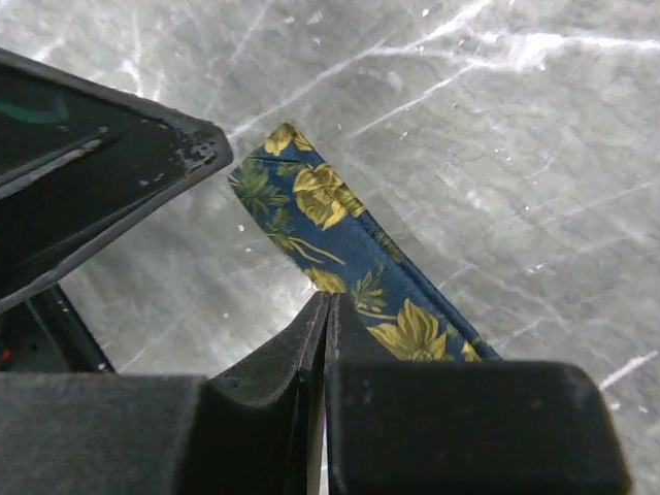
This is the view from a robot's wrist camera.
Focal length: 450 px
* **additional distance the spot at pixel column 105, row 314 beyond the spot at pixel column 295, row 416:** 19.7 centimetres
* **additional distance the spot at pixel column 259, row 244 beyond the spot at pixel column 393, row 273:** 2.9 centimetres
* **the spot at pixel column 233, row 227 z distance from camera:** 22.2 centimetres
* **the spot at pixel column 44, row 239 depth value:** 12.1 centimetres
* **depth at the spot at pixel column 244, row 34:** 21.3 centimetres
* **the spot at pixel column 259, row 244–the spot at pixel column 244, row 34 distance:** 10.0 centimetres
